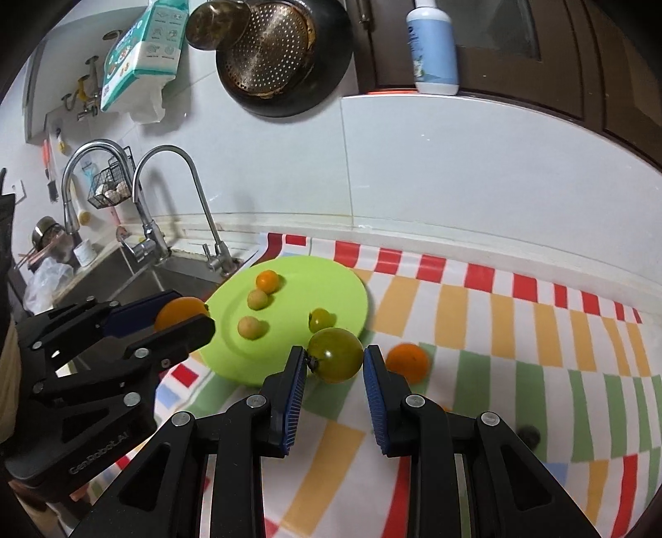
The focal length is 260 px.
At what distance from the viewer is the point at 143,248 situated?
19.12 inches

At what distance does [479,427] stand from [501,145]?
1.042 feet

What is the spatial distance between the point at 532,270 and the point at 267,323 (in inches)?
14.91

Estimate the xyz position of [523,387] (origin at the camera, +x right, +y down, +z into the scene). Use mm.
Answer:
(192, 105, 192)

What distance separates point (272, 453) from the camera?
6.6cm

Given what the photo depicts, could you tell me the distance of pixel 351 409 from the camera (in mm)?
213

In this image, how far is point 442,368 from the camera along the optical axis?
232 mm

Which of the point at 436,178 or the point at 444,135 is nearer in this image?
the point at 444,135

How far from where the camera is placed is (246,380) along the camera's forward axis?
228mm

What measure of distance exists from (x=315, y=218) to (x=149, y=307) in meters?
0.325

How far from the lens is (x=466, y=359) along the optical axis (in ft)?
0.769

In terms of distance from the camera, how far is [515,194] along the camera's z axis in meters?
0.258

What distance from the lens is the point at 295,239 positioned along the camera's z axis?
43.4 centimetres

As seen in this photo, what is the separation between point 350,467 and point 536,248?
1.188 ft

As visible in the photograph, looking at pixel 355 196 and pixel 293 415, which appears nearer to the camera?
pixel 293 415

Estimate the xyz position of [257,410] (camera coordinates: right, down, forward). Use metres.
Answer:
(-0.025, 0.041, 0.073)

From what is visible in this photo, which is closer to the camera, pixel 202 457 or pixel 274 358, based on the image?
pixel 202 457

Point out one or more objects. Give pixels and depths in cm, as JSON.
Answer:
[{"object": "striped cloth", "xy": [517, 339], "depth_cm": 23.8}, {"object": "small orange fruit", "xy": [268, 280], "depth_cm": 33.9}, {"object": "small green tomato", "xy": [321, 319], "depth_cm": 27.1}, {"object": "dark fruit", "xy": [530, 435], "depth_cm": 13.8}]
